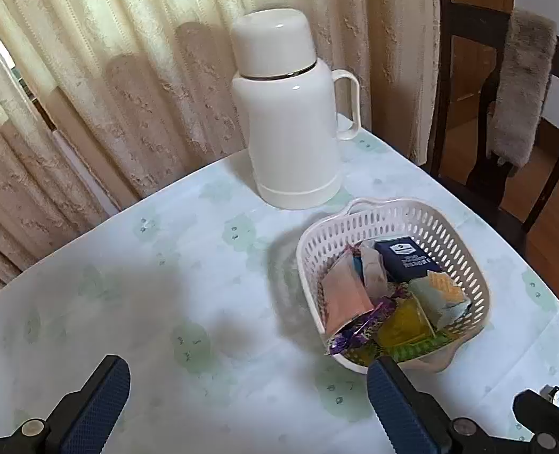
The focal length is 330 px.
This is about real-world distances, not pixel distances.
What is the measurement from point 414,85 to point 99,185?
44.72 inches

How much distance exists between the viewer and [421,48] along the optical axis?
3.261ft

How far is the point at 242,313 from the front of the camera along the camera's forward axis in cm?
35.1

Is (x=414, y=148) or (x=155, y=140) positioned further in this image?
(x=414, y=148)

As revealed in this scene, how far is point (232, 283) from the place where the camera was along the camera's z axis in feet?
1.239

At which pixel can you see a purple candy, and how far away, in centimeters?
(357, 329), 23.6 centimeters

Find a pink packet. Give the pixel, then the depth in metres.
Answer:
(343,294), 0.266 metres

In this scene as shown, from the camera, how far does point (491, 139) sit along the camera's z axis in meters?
0.655

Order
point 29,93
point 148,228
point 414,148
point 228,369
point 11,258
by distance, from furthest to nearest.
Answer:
point 414,148
point 11,258
point 29,93
point 148,228
point 228,369

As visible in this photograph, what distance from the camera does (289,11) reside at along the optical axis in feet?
0.995

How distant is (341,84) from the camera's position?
3.416 feet

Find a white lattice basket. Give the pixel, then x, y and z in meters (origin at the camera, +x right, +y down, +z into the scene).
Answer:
(454, 240), at (0.175, 0.009, 0.295)

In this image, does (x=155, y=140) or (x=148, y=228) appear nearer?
(x=148, y=228)

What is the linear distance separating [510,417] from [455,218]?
25.5 cm

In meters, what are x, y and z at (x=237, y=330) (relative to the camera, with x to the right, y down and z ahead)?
(-0.044, 0.110, 0.337)

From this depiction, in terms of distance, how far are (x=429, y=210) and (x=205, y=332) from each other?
10.80 inches

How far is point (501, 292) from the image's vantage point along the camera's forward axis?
31.4cm

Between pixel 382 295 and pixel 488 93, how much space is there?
678mm

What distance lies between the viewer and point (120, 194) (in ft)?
3.084

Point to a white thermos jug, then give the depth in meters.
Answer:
(288, 121), 0.346 meters

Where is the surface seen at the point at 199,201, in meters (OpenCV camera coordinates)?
(-0.119, -0.039, 0.479)
